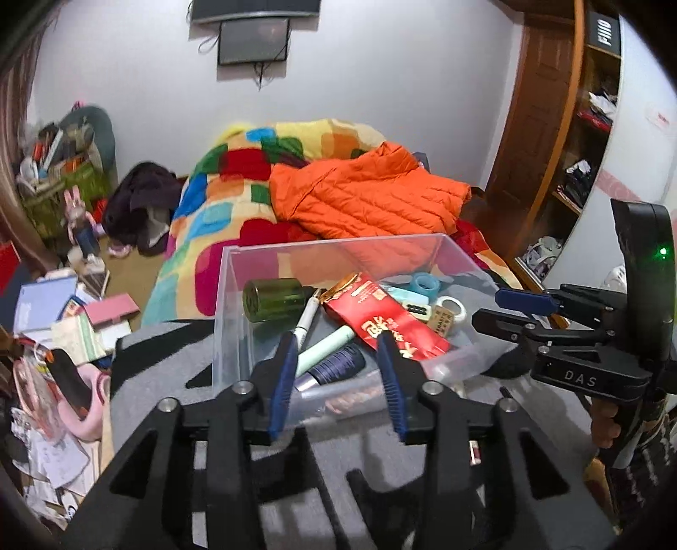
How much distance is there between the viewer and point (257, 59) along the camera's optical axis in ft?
3.393

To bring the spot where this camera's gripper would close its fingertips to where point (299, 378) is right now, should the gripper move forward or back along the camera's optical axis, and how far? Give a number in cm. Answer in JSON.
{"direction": "forward", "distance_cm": 5.5}

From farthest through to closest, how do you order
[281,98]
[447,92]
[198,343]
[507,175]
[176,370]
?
[507,175]
[447,92]
[281,98]
[198,343]
[176,370]

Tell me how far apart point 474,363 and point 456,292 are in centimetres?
11.4

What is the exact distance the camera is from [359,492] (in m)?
0.140

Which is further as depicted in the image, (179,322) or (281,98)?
(281,98)

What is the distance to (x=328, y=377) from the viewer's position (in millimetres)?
187

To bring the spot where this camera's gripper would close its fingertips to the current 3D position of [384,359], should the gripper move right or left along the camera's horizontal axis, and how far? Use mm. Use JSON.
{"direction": "right", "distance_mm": 19}

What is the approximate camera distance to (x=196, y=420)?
62mm

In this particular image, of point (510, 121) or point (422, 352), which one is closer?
point (422, 352)

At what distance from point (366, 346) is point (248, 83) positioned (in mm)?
1618

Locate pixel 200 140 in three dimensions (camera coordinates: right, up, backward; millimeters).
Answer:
(-873, 835, -1318)

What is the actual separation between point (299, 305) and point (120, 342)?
20.8 cm

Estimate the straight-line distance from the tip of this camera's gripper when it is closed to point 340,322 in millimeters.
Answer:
128

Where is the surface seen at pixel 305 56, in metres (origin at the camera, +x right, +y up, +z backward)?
(-0.199, 1.296, -1.151)

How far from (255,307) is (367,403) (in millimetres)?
129

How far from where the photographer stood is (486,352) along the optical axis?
0.183 metres

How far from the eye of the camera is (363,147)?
84.0 centimetres

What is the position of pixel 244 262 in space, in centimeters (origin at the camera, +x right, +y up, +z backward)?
(-9.3, 1.0, -24.4)

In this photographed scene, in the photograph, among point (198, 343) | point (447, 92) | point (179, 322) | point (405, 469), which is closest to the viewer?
point (405, 469)

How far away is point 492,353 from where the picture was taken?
0.195 meters

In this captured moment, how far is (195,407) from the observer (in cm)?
6.7

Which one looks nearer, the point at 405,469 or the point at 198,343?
the point at 405,469

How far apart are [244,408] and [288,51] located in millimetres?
1711

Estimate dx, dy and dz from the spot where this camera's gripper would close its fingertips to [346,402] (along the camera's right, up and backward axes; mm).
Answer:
(5, -51, -27)

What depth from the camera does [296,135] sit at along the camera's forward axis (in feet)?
2.544

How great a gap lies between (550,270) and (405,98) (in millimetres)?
1473
